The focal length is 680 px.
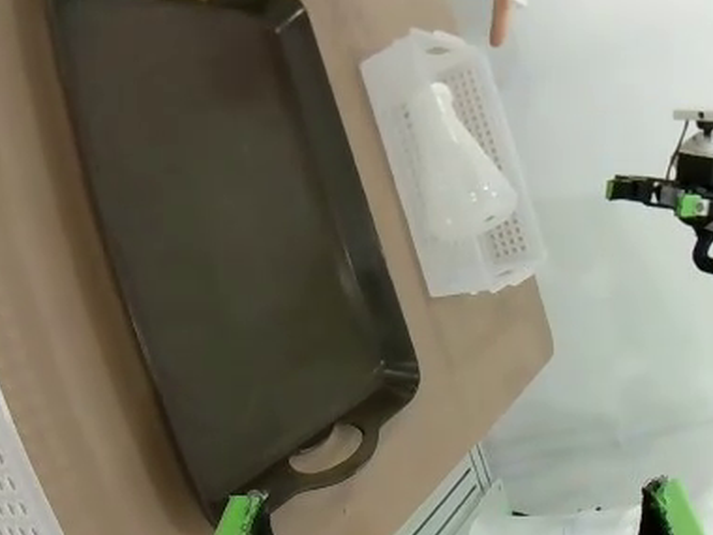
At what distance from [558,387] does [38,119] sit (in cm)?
166.9

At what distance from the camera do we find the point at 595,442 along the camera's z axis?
1815 mm

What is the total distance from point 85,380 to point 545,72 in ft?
4.53

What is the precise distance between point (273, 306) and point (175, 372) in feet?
0.37

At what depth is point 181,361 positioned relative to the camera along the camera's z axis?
1.403 feet

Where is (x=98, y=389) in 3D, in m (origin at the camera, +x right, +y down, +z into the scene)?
(-0.151, 0.068, 0.372)

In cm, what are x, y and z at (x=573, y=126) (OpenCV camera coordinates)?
(50.4, -33.7, 152.2)

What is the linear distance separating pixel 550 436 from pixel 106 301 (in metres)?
1.71

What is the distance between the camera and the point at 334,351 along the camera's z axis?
0.57 meters

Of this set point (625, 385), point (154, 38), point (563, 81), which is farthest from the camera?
point (625, 385)

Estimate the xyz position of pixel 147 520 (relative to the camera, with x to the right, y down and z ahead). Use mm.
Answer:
(-128, 148, 374)

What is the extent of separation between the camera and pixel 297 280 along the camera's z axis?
54.5cm

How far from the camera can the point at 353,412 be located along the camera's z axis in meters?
0.57

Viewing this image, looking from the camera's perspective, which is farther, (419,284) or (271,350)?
(419,284)

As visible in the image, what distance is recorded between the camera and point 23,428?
1.071 feet

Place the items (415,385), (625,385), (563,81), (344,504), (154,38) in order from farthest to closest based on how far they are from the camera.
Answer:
(625,385) → (563,81) → (415,385) → (344,504) → (154,38)

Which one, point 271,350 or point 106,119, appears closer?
point 106,119

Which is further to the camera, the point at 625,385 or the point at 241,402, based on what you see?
the point at 625,385

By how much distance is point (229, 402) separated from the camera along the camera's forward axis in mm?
455

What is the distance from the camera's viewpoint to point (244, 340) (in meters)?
0.48

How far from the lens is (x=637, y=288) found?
1.60 metres

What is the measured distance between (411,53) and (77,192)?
0.41 meters

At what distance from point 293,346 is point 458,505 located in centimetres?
57.4
